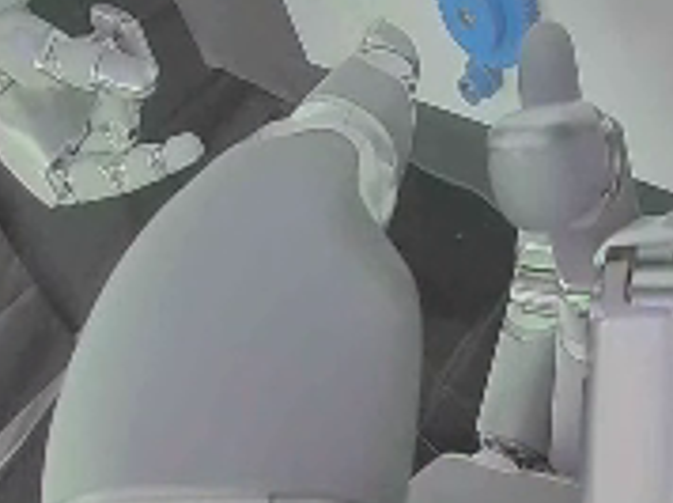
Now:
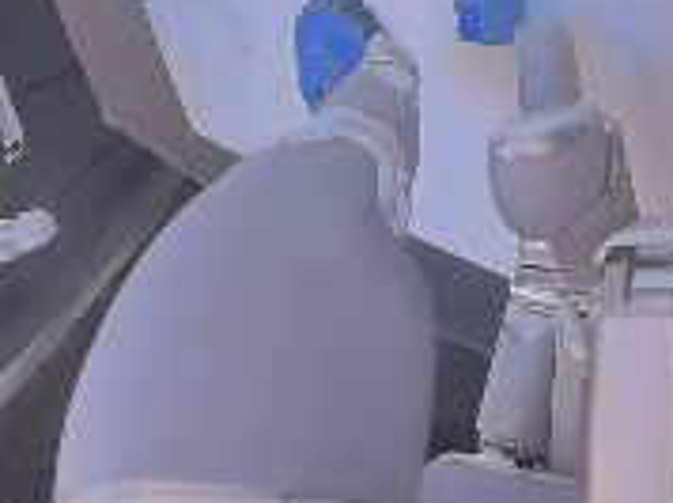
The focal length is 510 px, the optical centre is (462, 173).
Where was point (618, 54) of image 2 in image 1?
out of view
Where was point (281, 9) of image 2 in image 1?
out of view
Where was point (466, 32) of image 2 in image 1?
out of view
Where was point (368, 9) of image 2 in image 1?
out of view
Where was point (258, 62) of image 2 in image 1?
out of view
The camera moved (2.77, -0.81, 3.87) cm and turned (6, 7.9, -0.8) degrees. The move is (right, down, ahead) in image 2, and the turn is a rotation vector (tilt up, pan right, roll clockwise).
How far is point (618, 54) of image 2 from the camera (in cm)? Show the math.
Match in image 1: out of view, so can't triangulate
Depth ≈ 14.1 cm
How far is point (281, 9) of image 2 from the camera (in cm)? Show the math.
Match in image 1: out of view, so can't triangulate
Depth ≈ 23.2 cm
